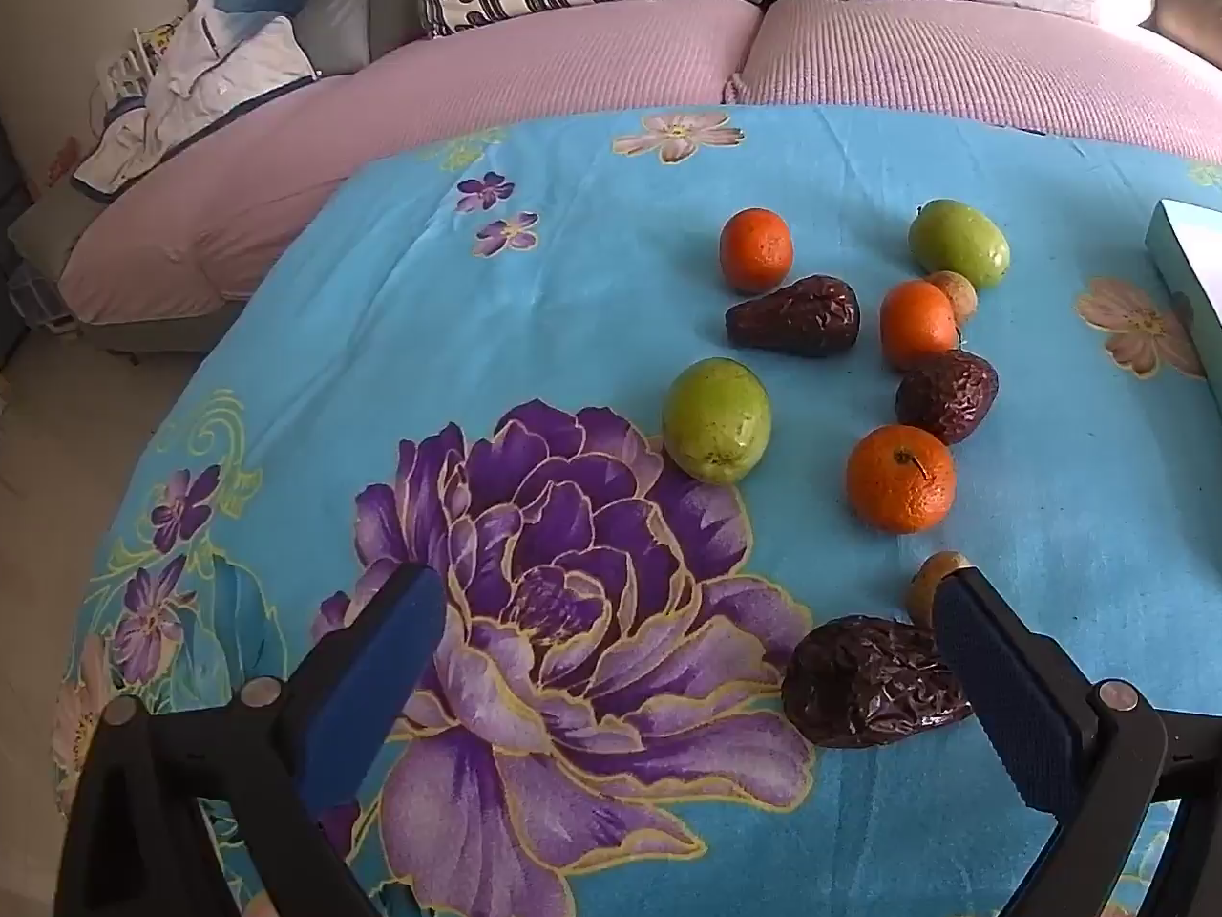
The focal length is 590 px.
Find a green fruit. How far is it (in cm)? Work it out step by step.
Location: (713, 405)
Edge pixels: (716, 358), (716, 482)
Size in the image = 482 - 358 = 124 px
Real size ≈ 4.3 cm
Depth = focal length × real size / size in the image = 590 × 4.3 / 124 = 20.5 cm
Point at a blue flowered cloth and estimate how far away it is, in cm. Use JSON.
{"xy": [443, 383], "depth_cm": 25.2}
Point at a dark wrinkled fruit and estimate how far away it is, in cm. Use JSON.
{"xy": [867, 681], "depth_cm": 12.8}
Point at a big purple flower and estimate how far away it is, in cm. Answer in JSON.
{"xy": [607, 655], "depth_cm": 16.8}
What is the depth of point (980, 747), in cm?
13.2
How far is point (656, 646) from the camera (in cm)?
16.8
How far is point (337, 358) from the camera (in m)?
0.272
